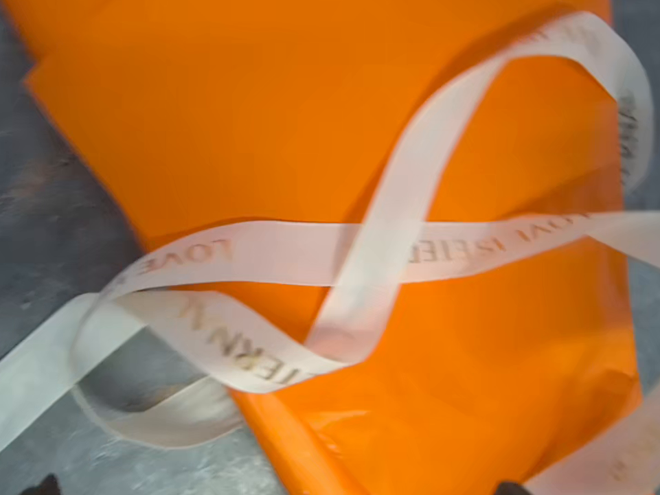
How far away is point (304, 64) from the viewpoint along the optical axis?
188 mm

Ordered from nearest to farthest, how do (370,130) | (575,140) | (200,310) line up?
1. (200,310)
2. (370,130)
3. (575,140)

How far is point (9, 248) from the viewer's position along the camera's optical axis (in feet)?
0.55

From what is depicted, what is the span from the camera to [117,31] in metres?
0.16

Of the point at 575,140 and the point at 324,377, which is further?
the point at 575,140

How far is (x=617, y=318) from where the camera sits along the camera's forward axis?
0.859 ft

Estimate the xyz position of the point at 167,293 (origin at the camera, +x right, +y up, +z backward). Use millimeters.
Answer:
(-59, -15, -160)

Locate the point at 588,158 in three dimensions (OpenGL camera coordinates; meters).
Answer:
(0.125, 0.041, -0.253)

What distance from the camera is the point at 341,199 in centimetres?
19.7

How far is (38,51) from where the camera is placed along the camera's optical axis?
15.4cm

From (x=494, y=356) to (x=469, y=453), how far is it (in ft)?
0.14

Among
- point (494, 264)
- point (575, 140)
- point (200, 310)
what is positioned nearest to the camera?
point (200, 310)

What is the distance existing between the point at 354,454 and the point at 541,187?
0.485ft

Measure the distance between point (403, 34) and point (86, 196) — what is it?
0.15m

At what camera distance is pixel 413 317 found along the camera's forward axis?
0.670 feet

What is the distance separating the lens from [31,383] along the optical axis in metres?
0.17

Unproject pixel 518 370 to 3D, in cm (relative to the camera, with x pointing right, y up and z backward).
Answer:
(8.5, -5.3, -23.1)

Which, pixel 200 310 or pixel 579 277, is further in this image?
pixel 579 277

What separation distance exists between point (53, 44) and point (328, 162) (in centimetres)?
11.1

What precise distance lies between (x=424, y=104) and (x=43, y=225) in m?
0.17

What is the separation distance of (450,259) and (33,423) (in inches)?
7.31

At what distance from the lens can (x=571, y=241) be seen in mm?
224

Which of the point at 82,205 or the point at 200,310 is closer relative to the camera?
the point at 200,310
